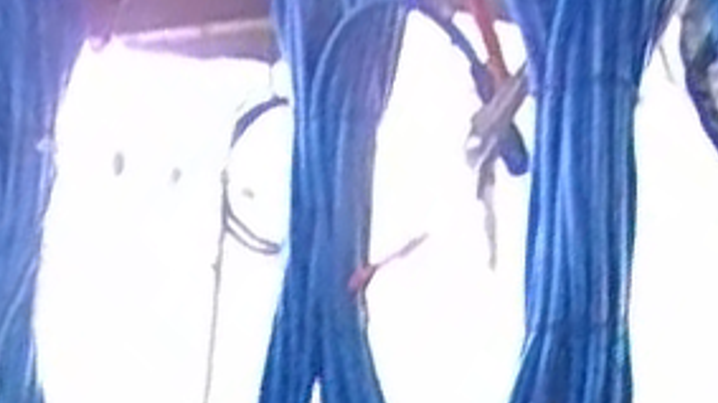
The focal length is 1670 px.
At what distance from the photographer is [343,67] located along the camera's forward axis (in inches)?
37.48

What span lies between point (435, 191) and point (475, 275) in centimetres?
5.5

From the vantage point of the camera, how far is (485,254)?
3.073ft

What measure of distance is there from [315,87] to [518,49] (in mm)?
169

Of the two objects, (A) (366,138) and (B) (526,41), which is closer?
(B) (526,41)

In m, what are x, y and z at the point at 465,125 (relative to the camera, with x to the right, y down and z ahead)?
(0.059, -0.042, 0.920)

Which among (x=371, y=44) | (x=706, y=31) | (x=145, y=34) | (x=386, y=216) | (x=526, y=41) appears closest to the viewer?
(x=706, y=31)

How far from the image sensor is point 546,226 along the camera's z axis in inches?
32.41

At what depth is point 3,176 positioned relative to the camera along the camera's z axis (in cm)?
118.5

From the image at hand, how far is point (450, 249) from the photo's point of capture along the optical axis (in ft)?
3.209

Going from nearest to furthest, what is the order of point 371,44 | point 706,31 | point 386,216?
point 706,31 < point 371,44 < point 386,216

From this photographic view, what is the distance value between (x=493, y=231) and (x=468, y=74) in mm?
89

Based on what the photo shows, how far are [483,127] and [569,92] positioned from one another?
0.336 feet

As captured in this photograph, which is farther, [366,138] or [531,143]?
[366,138]

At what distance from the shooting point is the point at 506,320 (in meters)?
0.957

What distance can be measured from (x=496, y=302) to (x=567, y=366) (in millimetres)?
190

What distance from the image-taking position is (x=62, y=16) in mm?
1195

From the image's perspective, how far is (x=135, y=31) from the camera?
1.166 m

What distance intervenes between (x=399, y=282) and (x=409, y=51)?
14.8 centimetres

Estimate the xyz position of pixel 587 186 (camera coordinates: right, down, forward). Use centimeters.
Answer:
(10.9, -0.7, 79.5)

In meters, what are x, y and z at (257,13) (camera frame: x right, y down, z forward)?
(-0.066, -0.123, 1.102)

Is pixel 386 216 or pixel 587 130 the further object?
pixel 386 216

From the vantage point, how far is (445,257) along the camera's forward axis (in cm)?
98.8
